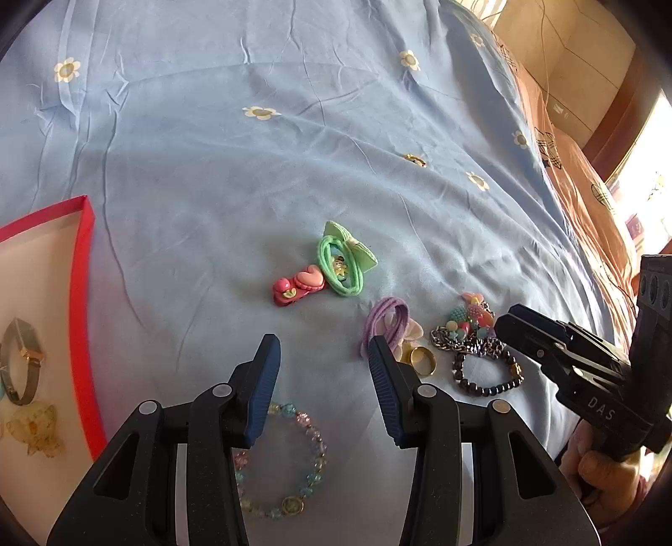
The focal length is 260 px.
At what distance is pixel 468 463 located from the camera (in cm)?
12.0

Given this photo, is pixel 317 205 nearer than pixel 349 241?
No

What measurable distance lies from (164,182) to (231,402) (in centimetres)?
21.4

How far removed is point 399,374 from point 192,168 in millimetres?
236

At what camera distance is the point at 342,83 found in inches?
13.15

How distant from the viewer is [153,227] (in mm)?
178

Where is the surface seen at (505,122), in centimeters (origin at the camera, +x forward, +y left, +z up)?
(41.4, -42.3, 35.9)

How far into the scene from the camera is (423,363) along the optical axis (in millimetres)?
165

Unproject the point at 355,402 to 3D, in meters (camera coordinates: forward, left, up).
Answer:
(0.141, -0.019, -0.075)

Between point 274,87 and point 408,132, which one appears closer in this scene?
point 274,87

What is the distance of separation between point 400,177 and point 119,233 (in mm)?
285

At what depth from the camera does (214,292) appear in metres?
0.162

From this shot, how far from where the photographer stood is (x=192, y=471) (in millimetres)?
43

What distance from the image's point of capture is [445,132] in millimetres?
416

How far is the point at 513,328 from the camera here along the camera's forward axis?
131mm

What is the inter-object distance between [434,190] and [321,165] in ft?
0.446

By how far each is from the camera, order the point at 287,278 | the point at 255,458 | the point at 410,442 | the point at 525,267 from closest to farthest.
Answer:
the point at 410,442 → the point at 255,458 → the point at 287,278 → the point at 525,267
